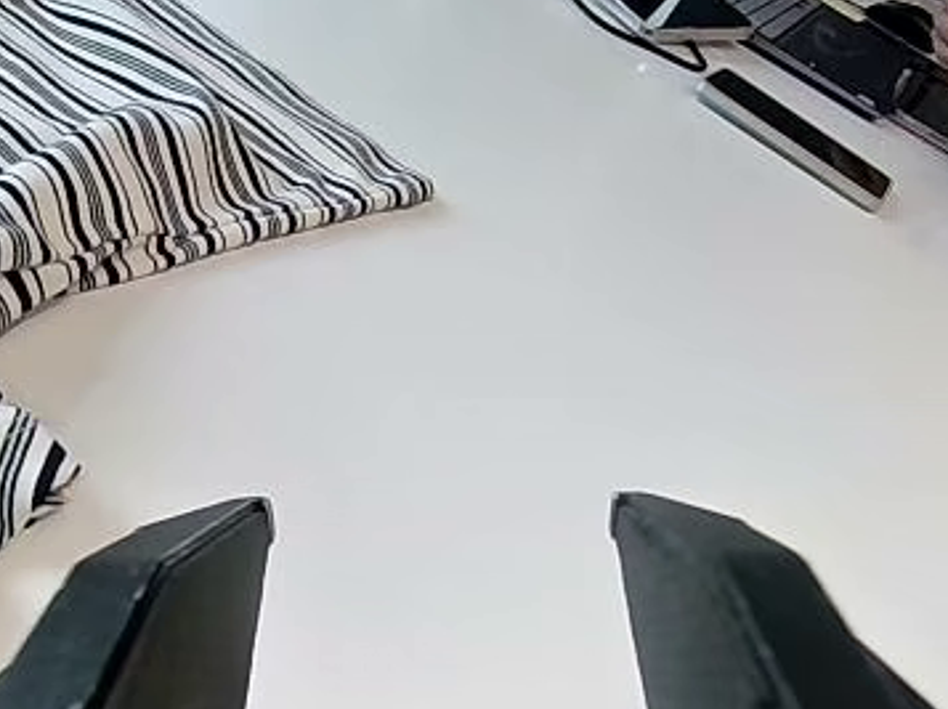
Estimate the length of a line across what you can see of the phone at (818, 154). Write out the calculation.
Real size ≈ 14.6 cm
Edges: (705, 79), (885, 198)
Size in the image = √((885 - 705)² + (198 - 79)²) = 216 px
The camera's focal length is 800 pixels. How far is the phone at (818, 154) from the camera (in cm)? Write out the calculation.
Distance = focal length × real size / size in the image = 800 × 14.6 / 216 = 54.1 cm
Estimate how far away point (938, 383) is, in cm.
41.8
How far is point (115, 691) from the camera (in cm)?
6.2
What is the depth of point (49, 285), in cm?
24.0
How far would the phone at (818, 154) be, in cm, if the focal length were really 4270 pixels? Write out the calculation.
Distance = focal length × real size / size in the image = 4270 × 14.6 / 216 = 288.6 cm
